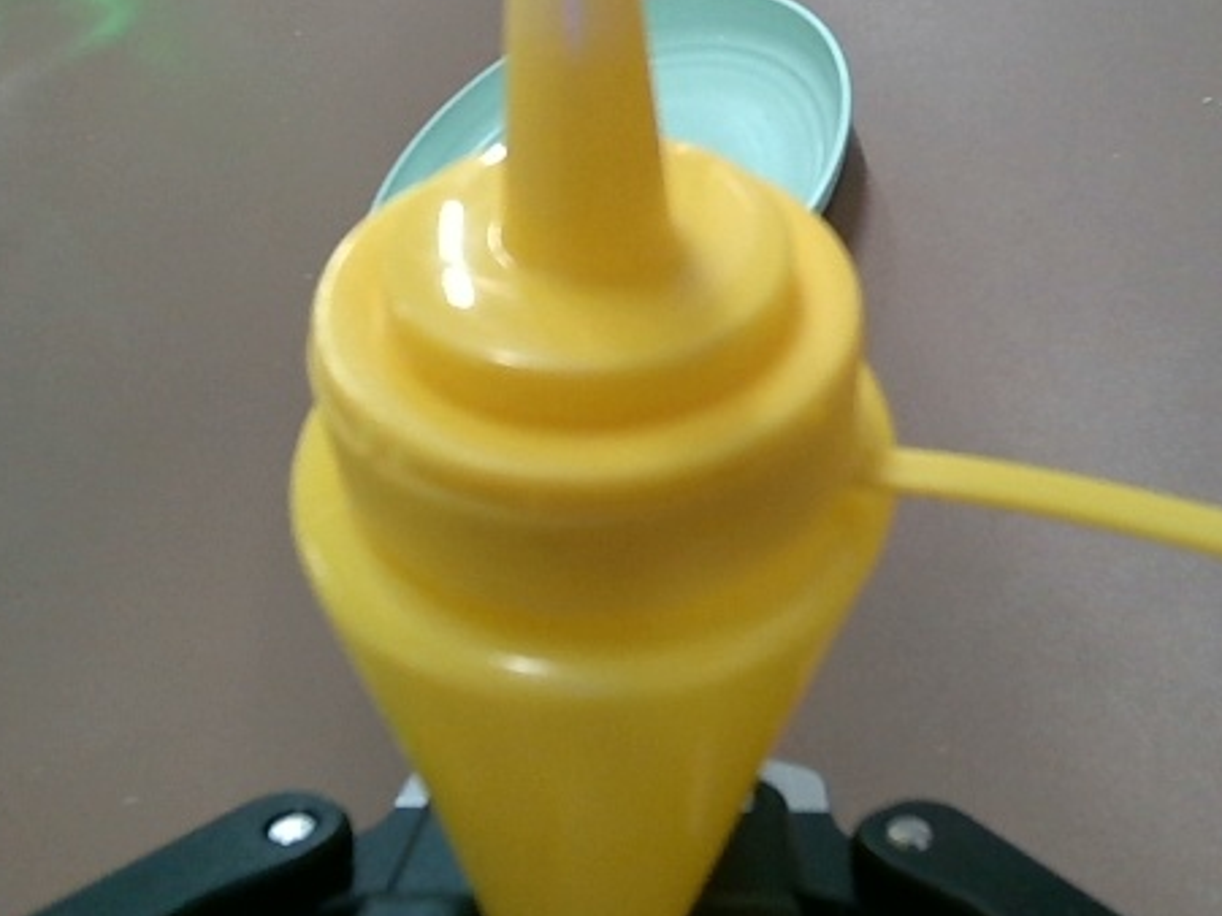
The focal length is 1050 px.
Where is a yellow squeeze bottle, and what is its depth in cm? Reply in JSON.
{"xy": [589, 518], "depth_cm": 6.7}
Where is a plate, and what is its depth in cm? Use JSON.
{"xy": [751, 85], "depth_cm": 40.7}
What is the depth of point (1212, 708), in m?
0.228
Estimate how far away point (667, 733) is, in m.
0.075
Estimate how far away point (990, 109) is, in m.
0.362
